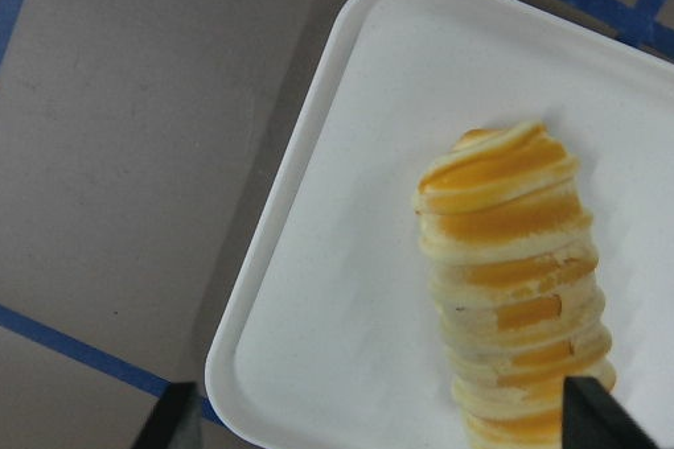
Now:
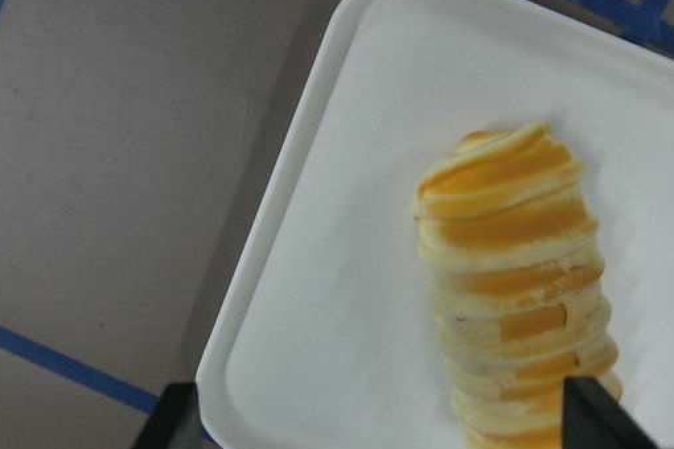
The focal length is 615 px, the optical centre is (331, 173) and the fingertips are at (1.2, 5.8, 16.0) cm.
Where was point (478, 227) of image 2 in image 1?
[476, 220]
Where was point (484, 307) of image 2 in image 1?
[482, 297]
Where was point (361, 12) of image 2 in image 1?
[364, 14]
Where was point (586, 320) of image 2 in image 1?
[580, 310]
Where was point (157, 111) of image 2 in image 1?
[169, 108]
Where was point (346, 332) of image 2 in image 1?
[351, 321]
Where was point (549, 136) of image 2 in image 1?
[545, 134]
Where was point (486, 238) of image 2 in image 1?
[484, 231]
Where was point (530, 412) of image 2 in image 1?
[527, 398]
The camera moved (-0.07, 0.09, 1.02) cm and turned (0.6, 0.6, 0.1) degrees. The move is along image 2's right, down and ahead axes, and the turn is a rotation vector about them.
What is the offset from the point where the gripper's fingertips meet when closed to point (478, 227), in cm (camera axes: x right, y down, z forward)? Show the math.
Same point in image 1: (476, 220)
Lens distortion: small
With the camera's turn undone = (476, 220) rotated by (-0.6, -0.6, -0.1) degrees = (469, 226)
Disparity in x = 469 − 478 = -9 px, too small to triangulate
Depth ≈ 21.7 cm
Right of the camera = (x − centre x) × depth / focal length = (478 − 331) × 21.7 / 615 = 5.2 cm
Down from the camera = (y − centre y) × depth / focal length = (227 − 173) × 21.7 / 615 = 1.9 cm
From the fingertips = (right, down, depth) − fingertips = (5.2, 1.9, 21.7) − (1.2, 5.8, 16.0) = (4.0, -3.9, 5.7) cm
Between the fingers? no
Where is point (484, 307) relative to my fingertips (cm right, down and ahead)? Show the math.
Same point in image 1: (482, 297)
Lens distortion: small
With the camera's turn undone = (482, 297) rotated by (-0.6, -0.6, -0.1) degrees = (476, 303)
Disparity in x = 476 − 484 = -8 px, too small to triangulate
Depth ≈ 22.0 cm
Right of the camera = (x − centre x) × depth / focal length = (484 − 331) × 22.0 / 615 = 5.5 cm
Down from the camera = (y − centre y) × depth / focal length = (307 − 173) × 22.0 / 615 = 4.8 cm
From the fingertips = (right, down, depth) − fingertips = (5.5, 4.8, 22.0) − (1.2, 5.8, 16.0) = (4.3, -1.0, 6.0) cm
Between the fingers? no
